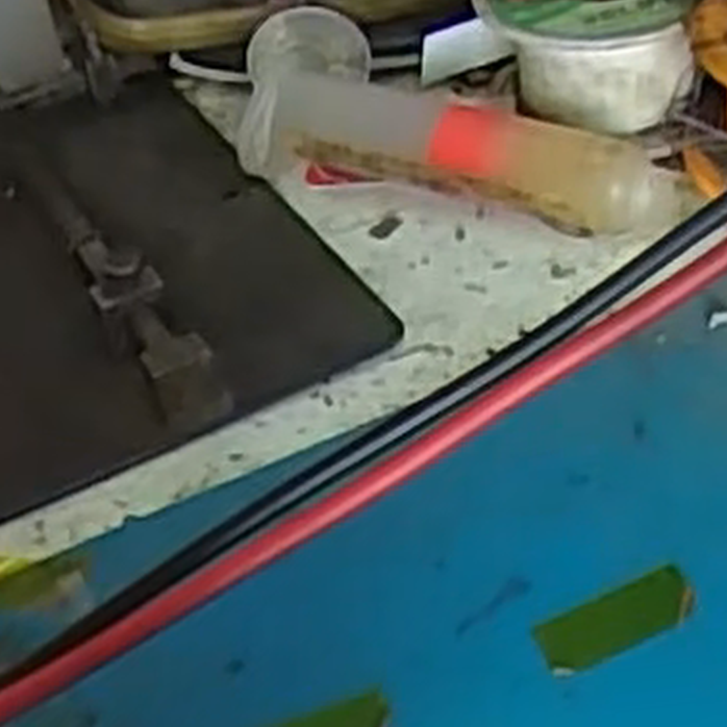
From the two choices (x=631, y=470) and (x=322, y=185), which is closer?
(x=631, y=470)

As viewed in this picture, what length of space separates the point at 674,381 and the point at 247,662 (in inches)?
3.33

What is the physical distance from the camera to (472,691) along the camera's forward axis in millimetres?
199

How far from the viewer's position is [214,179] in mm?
308

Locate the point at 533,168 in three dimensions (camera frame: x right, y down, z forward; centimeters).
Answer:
(3.2, -3.7, 27.9)

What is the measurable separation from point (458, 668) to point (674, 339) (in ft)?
0.25

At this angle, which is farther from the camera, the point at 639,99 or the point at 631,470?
the point at 639,99

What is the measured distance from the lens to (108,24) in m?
0.33

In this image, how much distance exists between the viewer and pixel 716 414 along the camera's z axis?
23.4cm

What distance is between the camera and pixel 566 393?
0.24 m

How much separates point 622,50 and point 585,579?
4.60 inches

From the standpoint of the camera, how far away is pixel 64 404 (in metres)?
0.26

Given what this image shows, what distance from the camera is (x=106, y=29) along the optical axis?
32.6 cm

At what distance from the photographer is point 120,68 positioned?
33.2 centimetres

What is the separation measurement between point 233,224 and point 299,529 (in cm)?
12.2

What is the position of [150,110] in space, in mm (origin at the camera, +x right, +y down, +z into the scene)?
(-47, -57, 333)

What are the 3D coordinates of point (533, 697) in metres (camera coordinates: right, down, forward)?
(0.023, 0.045, 0.198)

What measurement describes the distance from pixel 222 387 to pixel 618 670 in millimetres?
86

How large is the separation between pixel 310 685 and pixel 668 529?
57mm

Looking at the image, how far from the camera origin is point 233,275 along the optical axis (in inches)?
10.79
